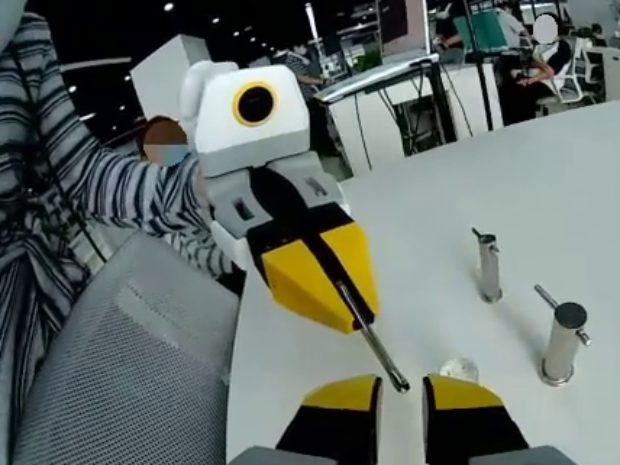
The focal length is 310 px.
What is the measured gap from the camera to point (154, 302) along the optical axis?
30.2cm

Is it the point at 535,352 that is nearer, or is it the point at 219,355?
the point at 535,352

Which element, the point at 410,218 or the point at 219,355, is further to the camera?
the point at 410,218

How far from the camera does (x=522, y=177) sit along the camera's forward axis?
1.148ft

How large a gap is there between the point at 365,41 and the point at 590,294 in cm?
488.1

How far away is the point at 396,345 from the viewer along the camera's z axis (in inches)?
9.05

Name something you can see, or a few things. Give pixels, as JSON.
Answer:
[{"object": "mesh office chair", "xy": [120, 394]}, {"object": "thin cotter pin", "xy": [374, 336]}]

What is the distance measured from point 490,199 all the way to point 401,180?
17.1cm

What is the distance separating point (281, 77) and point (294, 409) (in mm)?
238

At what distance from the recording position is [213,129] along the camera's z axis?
17.3 cm

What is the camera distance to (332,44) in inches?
158.98

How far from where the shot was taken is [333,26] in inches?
155.08

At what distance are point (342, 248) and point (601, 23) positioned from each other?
18.848 feet

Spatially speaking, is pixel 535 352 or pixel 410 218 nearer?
pixel 535 352

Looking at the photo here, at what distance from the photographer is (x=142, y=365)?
0.799 feet

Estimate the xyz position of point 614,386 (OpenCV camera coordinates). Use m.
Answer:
(0.188, 0.102, 0.103)

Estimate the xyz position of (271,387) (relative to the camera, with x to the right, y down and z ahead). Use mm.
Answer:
(-40, 135, 248)

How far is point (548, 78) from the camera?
1573 mm
